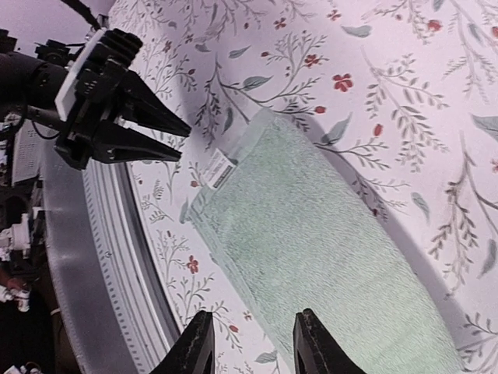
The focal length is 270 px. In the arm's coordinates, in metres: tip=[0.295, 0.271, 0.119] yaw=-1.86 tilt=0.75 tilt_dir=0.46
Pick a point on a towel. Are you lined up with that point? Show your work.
Towel: at (312, 241)
Where the gripper would land, going straight down: (329, 266)
Error right in the image ≈ -0.013 m
Error up in the image ≈ 0.018 m
Image right, in the arm's axes = (cos(yaw), sin(yaw)) = (cos(-1.86), sin(-1.86)) = (-0.285, -0.958)
Image up, in the arm's axes = (-sin(yaw), cos(yaw)) = (0.958, -0.285)
Move = error right × image right + error up × image up = -0.013 × (-0.285, -0.958) + 0.018 × (0.958, -0.285) = (0.021, 0.007) m
Target = tip + move = (0.295, 0.271) + (0.021, 0.007) = (0.316, 0.278) m
Distance to move = √(0.021² + 0.007²) = 0.022 m
Lined up (within 0.02 m)? 0.022 ≥ 0.02, so no
